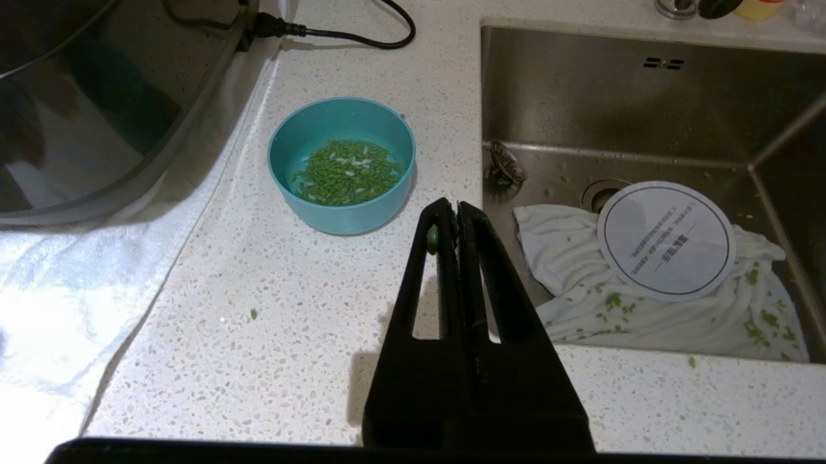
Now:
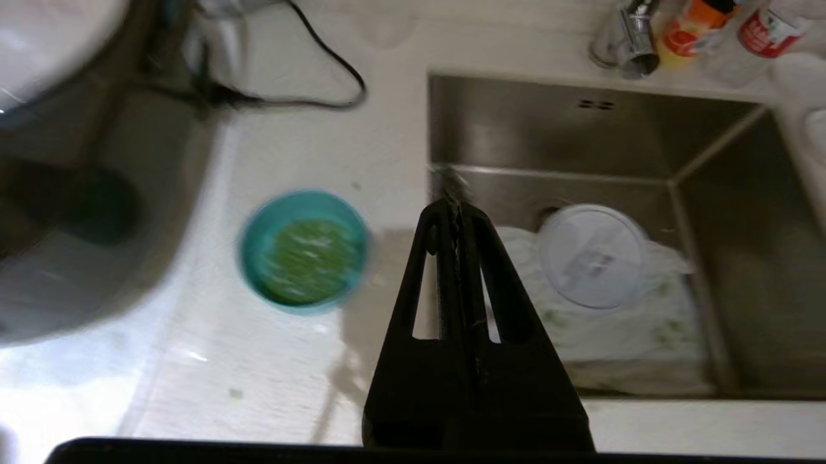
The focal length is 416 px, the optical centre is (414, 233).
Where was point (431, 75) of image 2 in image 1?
[484, 25]
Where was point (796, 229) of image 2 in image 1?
out of view
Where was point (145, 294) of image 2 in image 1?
[168, 207]
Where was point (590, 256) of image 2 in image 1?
[662, 237]
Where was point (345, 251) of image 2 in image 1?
[387, 173]
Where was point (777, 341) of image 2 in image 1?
out of view
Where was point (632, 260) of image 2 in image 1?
[711, 241]
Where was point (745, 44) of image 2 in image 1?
out of view
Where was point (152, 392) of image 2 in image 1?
[162, 306]
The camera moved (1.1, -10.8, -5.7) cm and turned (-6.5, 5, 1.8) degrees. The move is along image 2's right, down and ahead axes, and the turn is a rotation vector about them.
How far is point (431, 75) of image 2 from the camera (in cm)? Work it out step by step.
Match in image 1: (484, 25)
Lens distortion: small
With the camera's turn undone = (484, 25) rotated by (6.5, -5, -1.8) degrees = (443, -37)
Shift in y = -37 - 75 = -112 px
Pixels from centre = -37 - 233 = -270 px
Depth = (focal length * move down - pixels from centre * move ahead) / shift = (416 * (-10.8) - (-270) * (-5.7)) / (-112) = (-4492.8 - 1539) / (-112) = -6031.8 / (-112) = 53.9 cm
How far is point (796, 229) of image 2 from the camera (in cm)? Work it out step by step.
Match in image 1: out of view, so can't triangulate
Estimated depth: about 55.0 cm
